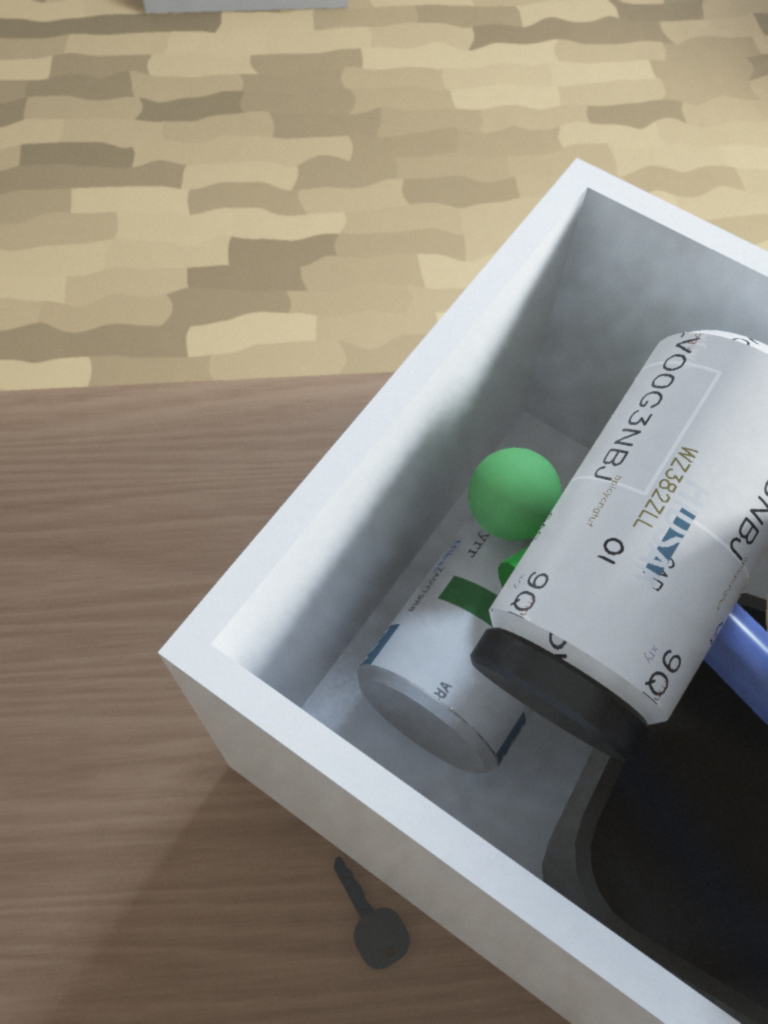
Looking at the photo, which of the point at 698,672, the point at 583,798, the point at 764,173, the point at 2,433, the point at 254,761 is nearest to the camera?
the point at 254,761

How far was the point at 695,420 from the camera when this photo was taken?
321 millimetres

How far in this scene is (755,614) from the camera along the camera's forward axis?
0.40 m

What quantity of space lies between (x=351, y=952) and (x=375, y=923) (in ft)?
0.05

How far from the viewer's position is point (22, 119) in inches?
61.10

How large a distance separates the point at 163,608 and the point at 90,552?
0.168 feet

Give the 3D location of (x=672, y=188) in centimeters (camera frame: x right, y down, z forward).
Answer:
(46.7, -52.4, 151.0)

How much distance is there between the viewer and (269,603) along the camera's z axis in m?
0.32

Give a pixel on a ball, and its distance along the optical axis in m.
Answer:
(513, 493), 0.380 m

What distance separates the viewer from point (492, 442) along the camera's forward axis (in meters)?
0.50

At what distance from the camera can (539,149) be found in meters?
1.54

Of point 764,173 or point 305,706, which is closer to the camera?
point 305,706

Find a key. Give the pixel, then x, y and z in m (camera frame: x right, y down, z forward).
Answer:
(373, 924), at (-0.005, 0.180, 0.406)

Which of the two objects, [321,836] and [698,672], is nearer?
[321,836]

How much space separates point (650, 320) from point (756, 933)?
0.891 ft

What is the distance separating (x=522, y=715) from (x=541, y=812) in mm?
62

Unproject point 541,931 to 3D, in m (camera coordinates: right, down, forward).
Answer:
(0.043, 0.114, 0.254)

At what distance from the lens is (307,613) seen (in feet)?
1.20

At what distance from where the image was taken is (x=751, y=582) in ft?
1.58
